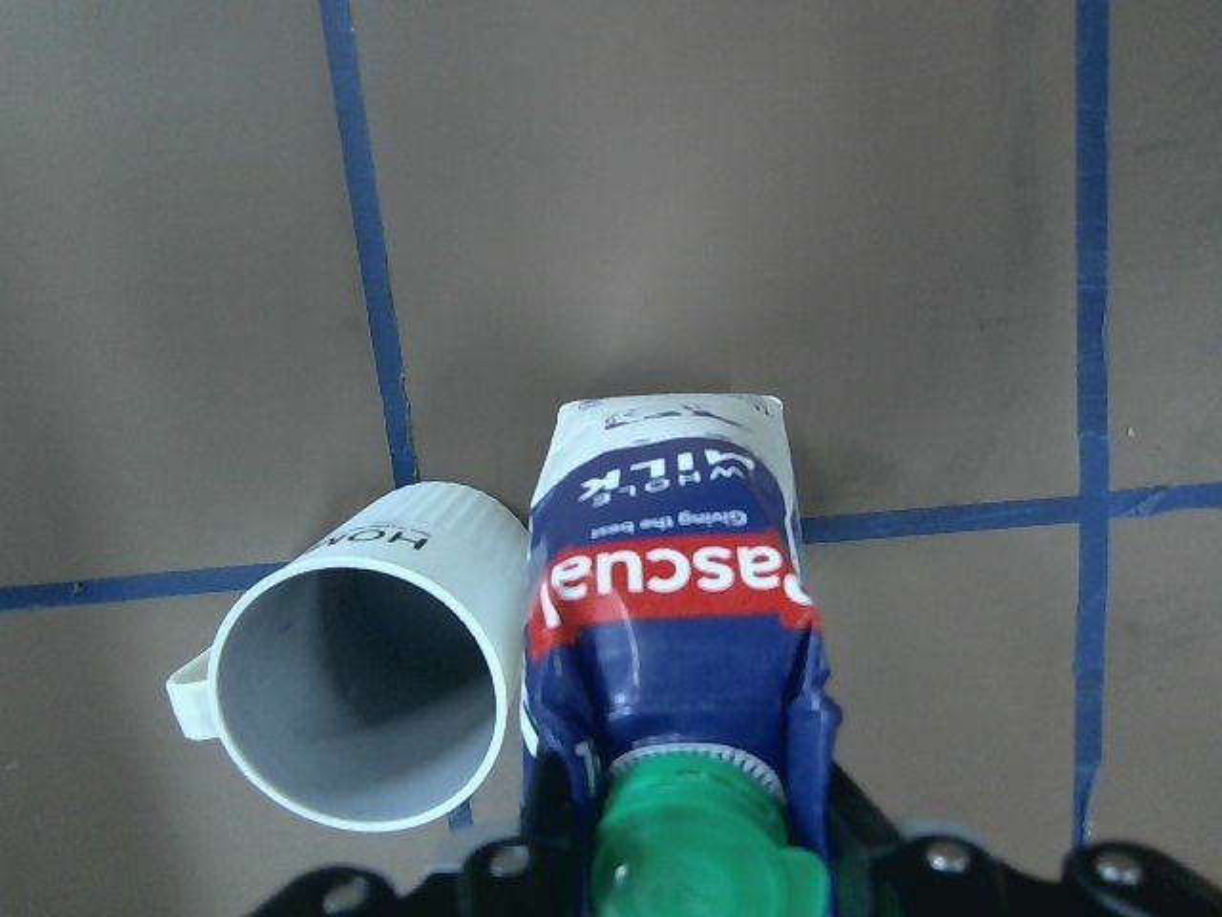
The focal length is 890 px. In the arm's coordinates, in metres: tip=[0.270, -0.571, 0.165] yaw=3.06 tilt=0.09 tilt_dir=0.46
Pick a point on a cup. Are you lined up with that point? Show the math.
Cup: pixel (354, 682)
Where the gripper would land: (683, 543)
Offset right in the picture: about -0.114 m
Offset up in the picture: about -0.040 m
Picture right, in the arm's axes = (cos(yaw), sin(yaw)) = (cos(3.06), sin(3.06)) = (-0.997, 0.082)
Picture up, in the arm's axes = (-sin(yaw), cos(yaw)) = (-0.082, -0.997)
Move = offset right * picture right + offset up * picture up = -0.114 * (-0.997, 0.082) + (-0.040) * (-0.082, -0.997) = (0.117, 0.031) m
Target = tip + move = (0.270, -0.571) + (0.117, 0.031) = (0.387, -0.540) m
Distance to move = sqrt(0.117^2 + 0.031^2) = 0.121 m
Lined up (within 0.02 m)? 0.121 >= 0.02, so no
